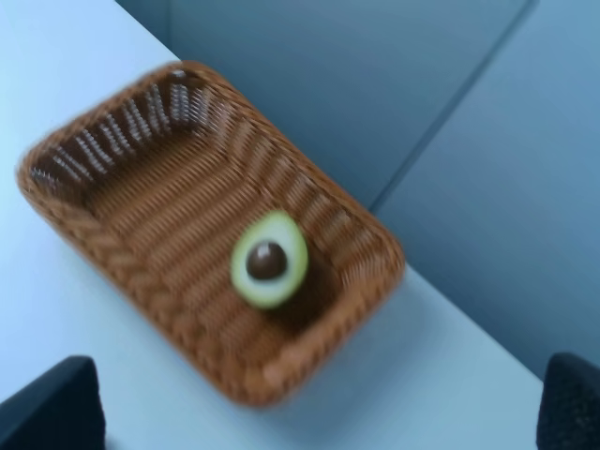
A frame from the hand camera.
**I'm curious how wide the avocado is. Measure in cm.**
7.3 cm

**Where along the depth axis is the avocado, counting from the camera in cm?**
45.8 cm

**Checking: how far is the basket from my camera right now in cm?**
45.2 cm

